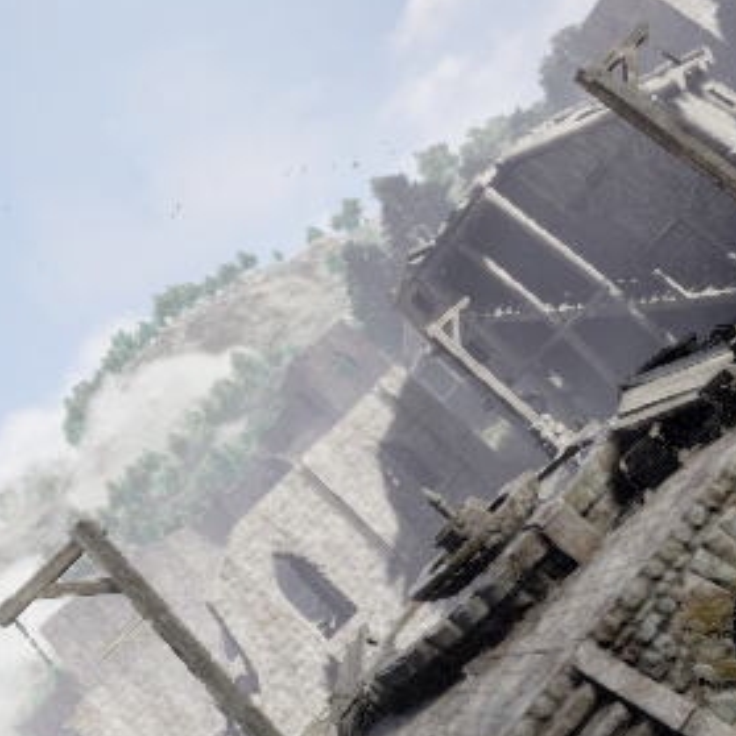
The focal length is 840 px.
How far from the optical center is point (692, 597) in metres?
9.76

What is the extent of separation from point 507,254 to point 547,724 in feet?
86.4

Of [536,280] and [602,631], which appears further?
[536,280]

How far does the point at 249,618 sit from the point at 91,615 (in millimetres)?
21991

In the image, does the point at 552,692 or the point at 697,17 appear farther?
the point at 697,17

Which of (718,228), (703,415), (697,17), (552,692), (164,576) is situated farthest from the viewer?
(164,576)

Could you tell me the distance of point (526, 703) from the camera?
9197mm

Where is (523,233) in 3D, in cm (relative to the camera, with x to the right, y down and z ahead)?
(560, -517, 3313)

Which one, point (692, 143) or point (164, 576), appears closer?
point (692, 143)

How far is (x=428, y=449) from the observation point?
37787mm

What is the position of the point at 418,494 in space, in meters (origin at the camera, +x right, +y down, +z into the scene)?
(2.24, 6.49, 45.50)

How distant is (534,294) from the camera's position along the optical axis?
33.8m

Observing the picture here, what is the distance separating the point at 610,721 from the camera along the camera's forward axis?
8.70 metres

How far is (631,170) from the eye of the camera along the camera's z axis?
29.9m

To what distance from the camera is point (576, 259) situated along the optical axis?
30.1 meters

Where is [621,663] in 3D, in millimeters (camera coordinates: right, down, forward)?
(2389, 2879, 9028)

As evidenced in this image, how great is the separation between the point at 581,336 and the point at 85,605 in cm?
3500

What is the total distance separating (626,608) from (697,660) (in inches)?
32.0

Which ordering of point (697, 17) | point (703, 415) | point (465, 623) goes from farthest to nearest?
point (697, 17) → point (703, 415) → point (465, 623)

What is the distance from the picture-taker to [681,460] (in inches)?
495

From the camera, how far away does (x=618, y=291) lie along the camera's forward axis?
97.9 ft

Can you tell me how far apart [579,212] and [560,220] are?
2.35 ft

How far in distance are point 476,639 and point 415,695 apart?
1741mm
